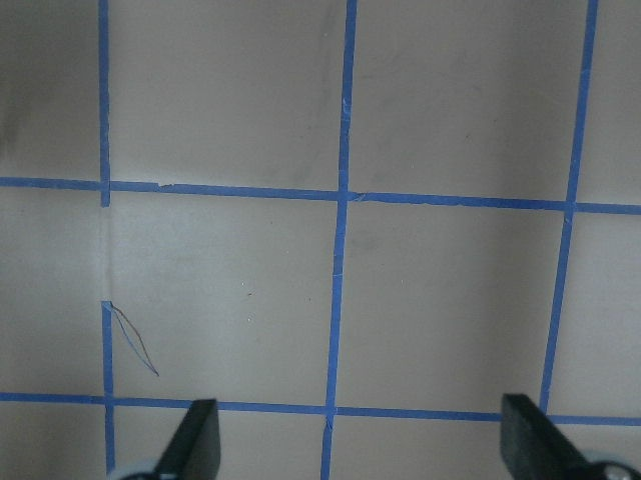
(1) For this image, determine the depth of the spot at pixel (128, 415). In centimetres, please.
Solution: around 52.1cm
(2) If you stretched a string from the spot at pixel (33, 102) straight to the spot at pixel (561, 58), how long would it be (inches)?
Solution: around 20.9in
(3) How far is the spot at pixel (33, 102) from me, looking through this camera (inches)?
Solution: around 18.4in
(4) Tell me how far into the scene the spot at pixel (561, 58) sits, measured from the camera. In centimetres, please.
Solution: around 46.4cm
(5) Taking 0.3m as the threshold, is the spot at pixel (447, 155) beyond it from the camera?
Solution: yes
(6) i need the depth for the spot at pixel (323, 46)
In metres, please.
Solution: around 0.461m
